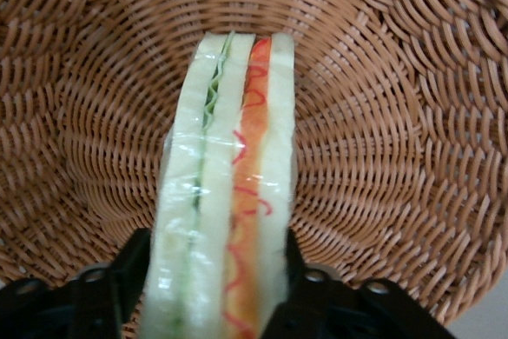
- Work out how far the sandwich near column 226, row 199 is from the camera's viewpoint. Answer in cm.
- 12.7 cm
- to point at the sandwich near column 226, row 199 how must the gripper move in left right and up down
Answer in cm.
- 0.6 cm to the right, 3.4 cm up
